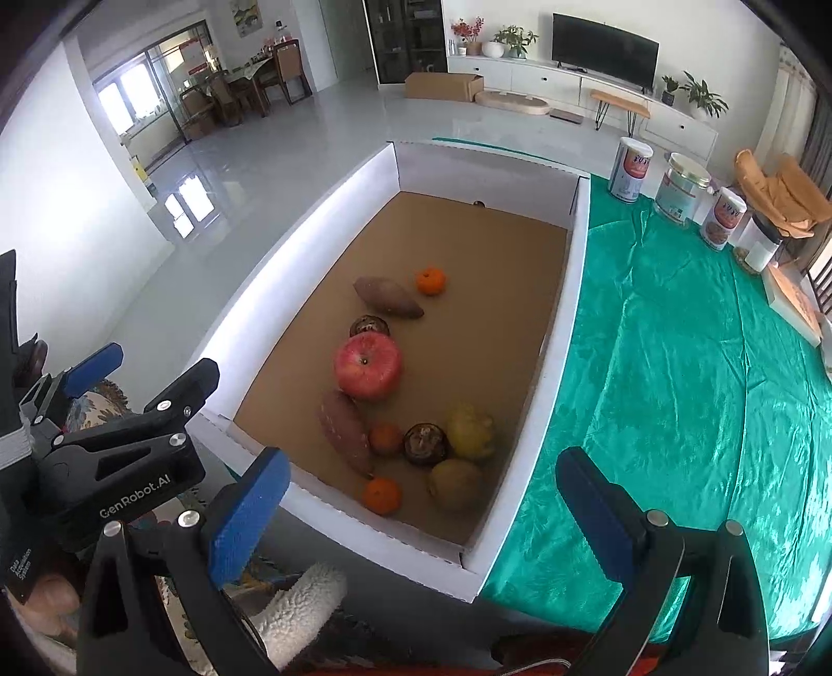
Operator: Write the position of the red apple relative to the camera as x, y, z, in cm, using the axes x forward, y left, z up.
Robot: (29.3, 4.8, -0.5)
